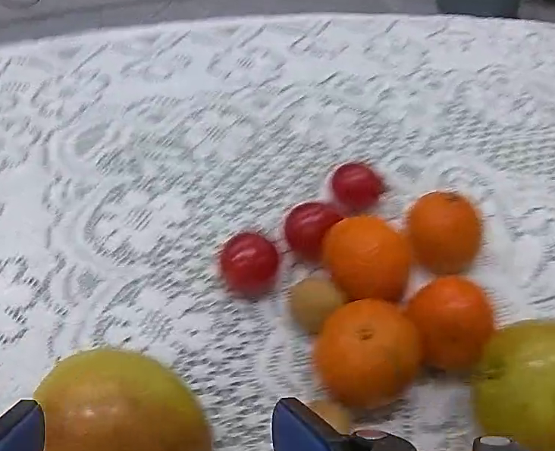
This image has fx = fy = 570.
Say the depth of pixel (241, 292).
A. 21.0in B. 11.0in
B.
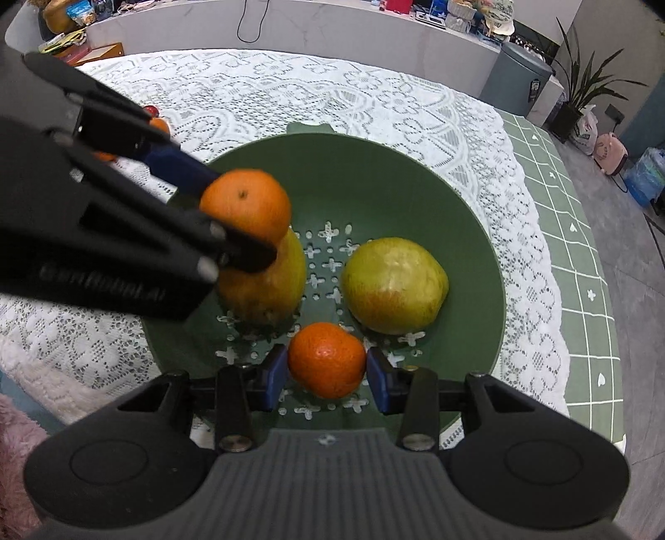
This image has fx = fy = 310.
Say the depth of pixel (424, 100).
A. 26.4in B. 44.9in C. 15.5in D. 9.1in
C.
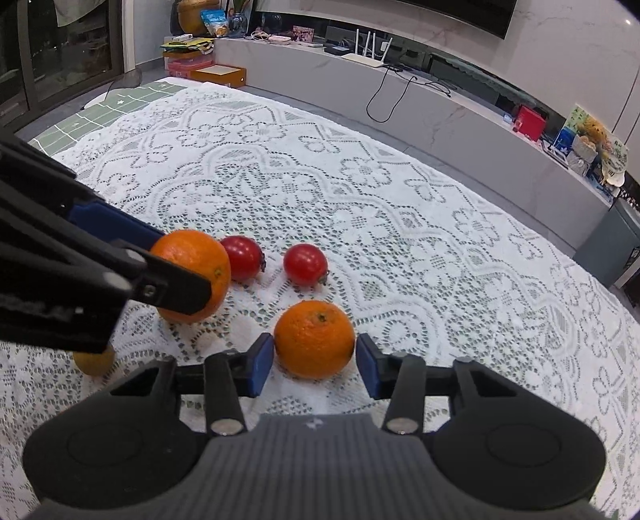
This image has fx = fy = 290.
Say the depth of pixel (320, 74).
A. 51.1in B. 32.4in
A.
